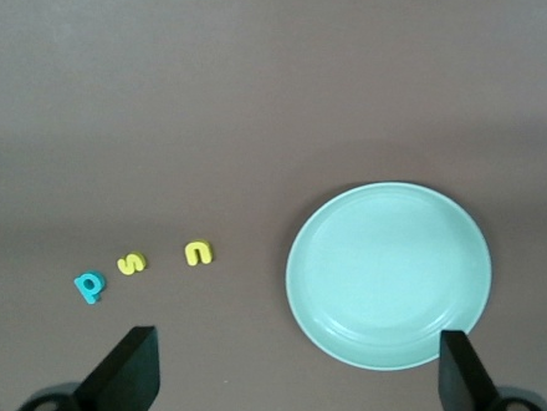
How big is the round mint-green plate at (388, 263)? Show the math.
Actual span ≈ 19.9 cm
Edge pixels: (286, 275), (490, 275)
Span in the image = 490 - 286 = 204 px
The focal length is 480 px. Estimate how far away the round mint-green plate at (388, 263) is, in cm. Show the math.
Depth = focal length * actual span / span in the image = 480 * 19.9 / 204 = 46.8 cm
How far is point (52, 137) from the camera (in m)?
0.464
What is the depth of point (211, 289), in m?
0.497
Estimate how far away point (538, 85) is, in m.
0.450
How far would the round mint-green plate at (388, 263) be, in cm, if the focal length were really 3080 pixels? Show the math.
Depth = focal length * actual span / span in the image = 3080 * 19.9 / 204 = 300.5 cm
